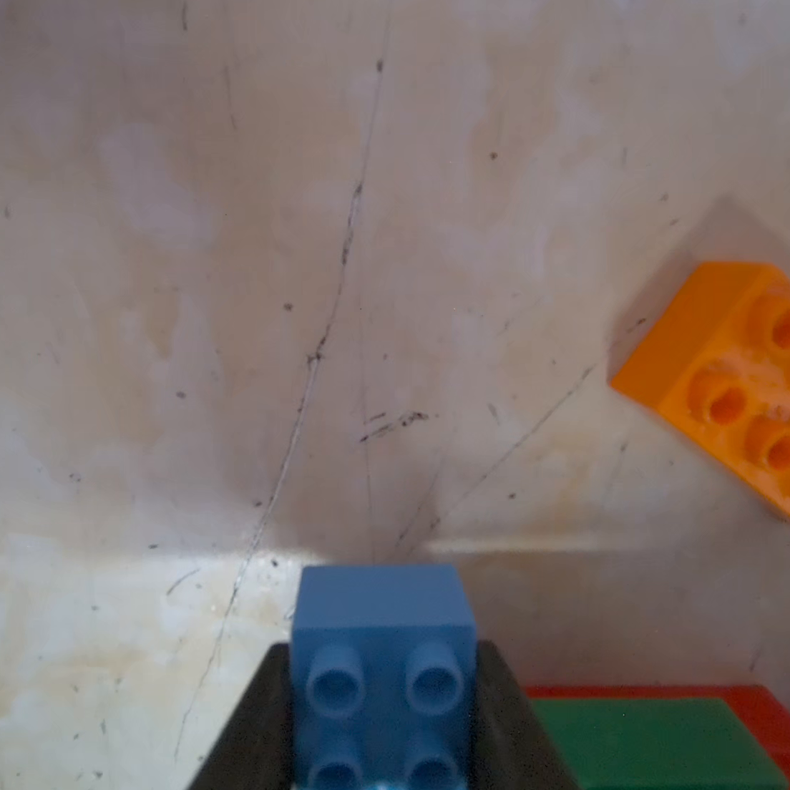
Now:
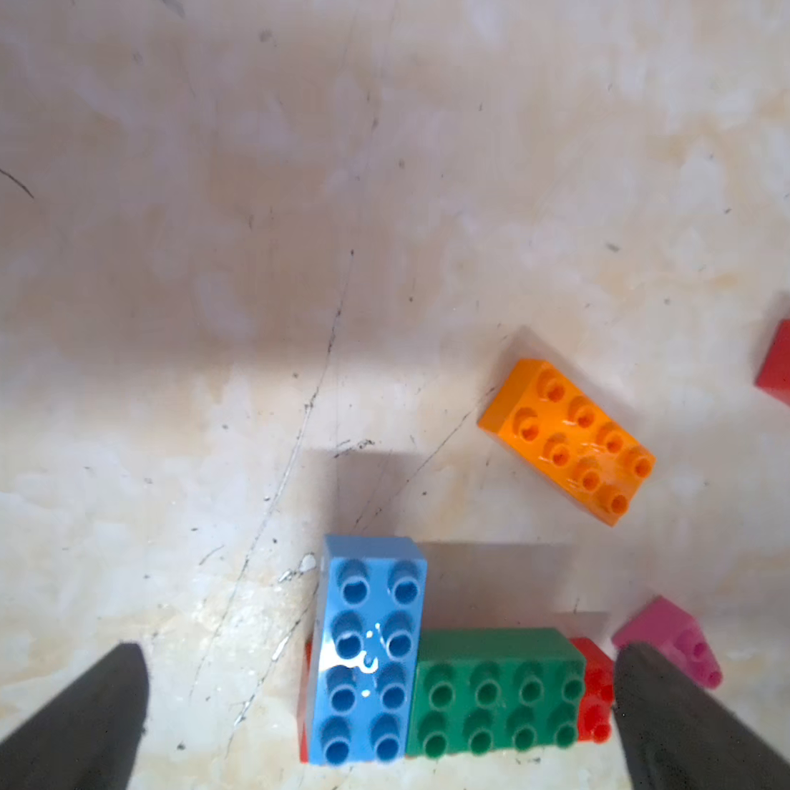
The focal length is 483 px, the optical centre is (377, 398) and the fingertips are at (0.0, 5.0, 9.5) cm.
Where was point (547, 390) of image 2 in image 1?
[769, 329]
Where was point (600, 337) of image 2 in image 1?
out of view
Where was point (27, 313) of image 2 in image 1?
out of view
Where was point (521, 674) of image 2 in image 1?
out of view
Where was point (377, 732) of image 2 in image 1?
out of view
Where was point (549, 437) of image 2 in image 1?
[760, 415]
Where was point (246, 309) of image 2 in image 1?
[194, 192]
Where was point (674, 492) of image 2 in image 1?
out of view
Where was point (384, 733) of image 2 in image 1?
out of view
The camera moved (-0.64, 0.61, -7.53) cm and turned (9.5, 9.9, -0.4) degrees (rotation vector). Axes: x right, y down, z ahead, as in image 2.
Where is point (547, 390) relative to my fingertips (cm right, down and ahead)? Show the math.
Same point in image 1: (769, 329)
Lens distortion: small
Corrected for the turn = (769, 329) rotated by (-9.5, -9.9, 0.4) degrees = (644, 415)
Disparity in x = 644 - 547 = 97 px
Pixels from centre = 644 - 377 = 267 px
Depth = (focal length * move right - pixels from centre * move ahead) / disparity = (483 * (-0.64) - 267 * (-7.53)) / 97 = (-309.12 - (-2010.51)) / 97 = 1701.39 / 97 = 17.5 cm
Right of the camera = (x - centre x) * depth / focal length = (547 - 377) * 17.5 / 483 = 6.2 cm
Down from the camera = (y - centre y) * depth / focal length = (390 - 398) * 17.5 / 483 = -0.3 cm
From the fingertips = (right, down, depth) - fingertips = (6.2, -0.3, 17.5) - (0.0, 5.0, 9.5) = (6.2, -5.3, 8.0) cm
Between the fingers? no
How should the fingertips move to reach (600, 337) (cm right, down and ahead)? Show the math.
Same point in image 1: out of view, so can't triangulate
Estimated depth ~ 20.0 cm
Right of the camera = (x - centre x) * depth / focal length = (600 - 377) * 20.0 / 483 = 9.2 cm
Down from the camera = (y - centre y) * depth / focal length = (337 - 398) * 20.0 / 483 = -2.5 cm
From the fingertips = (right, down, depth) - fingertips = (9.2, -2.5, 20.0) - (0.0, 5.0, 9.5) = (9.2, -7.5, 10.5) cm
Between the fingers? no
